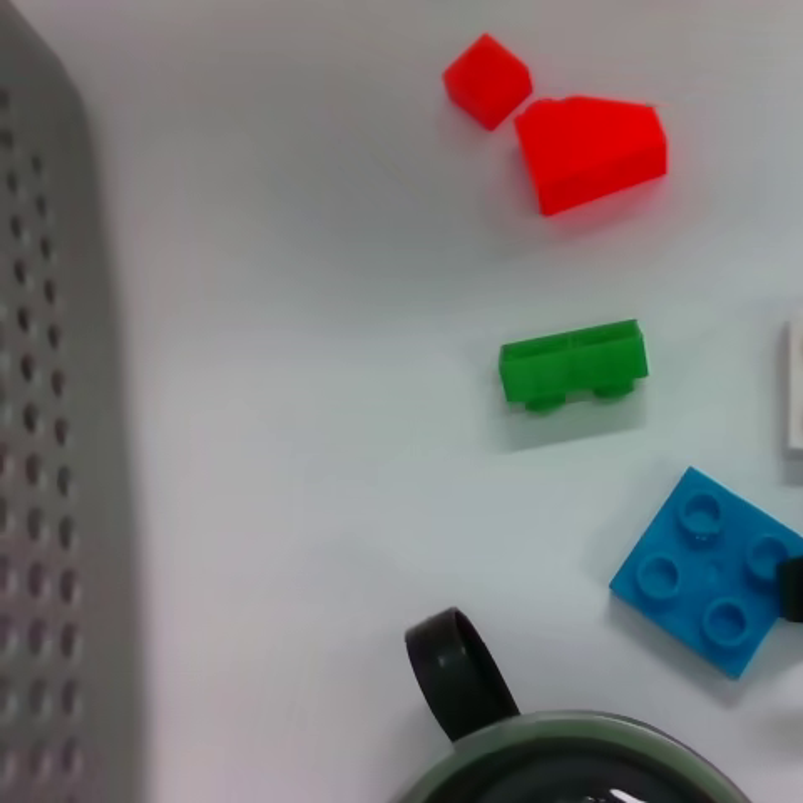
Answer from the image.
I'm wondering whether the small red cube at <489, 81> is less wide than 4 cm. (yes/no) Yes
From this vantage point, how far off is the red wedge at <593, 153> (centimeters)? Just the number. 23.3
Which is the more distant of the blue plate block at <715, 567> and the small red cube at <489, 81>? small red cube
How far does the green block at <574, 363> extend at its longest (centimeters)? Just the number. 3.1
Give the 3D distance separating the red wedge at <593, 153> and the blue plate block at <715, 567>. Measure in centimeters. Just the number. 9.7
